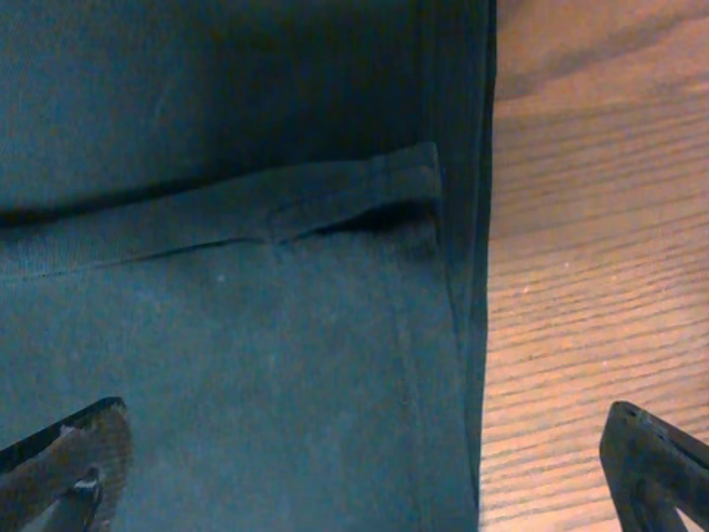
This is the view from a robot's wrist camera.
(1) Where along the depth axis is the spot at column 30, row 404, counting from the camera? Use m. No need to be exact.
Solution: Approximately 0.15 m.
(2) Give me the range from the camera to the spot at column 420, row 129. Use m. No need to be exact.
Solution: Approximately 0.15 m.
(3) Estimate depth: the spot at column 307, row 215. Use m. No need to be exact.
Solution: Approximately 0.15 m.
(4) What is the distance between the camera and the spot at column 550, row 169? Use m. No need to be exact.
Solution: Approximately 0.15 m.
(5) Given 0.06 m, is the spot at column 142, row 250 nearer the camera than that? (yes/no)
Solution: No.
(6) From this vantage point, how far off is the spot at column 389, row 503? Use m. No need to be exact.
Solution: Approximately 0.17 m.
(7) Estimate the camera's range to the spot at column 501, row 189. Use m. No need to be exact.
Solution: Approximately 0.15 m.
